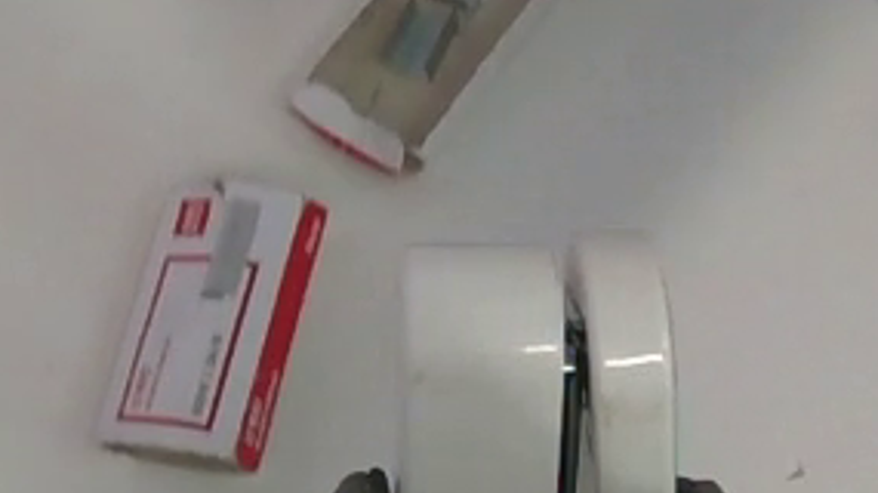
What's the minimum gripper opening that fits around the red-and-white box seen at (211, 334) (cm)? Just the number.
3.9
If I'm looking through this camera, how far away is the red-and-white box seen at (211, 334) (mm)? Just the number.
308
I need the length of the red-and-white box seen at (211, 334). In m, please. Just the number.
0.067
